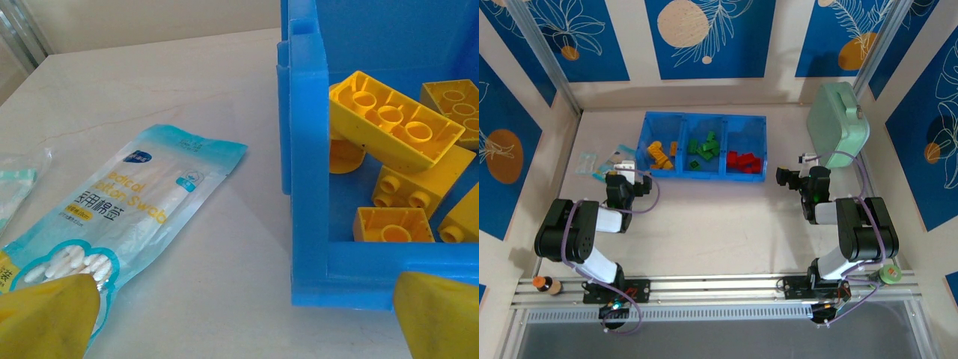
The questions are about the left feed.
Relative to the jaws, the side-to-side position of the cotton-swab packet seen at column 127, row 217 is 7.1 cm to the left.
Depth-wise, along the approach, the cotton-swab packet seen at column 127, row 217 lies in front of the fingers by 8.3 cm.
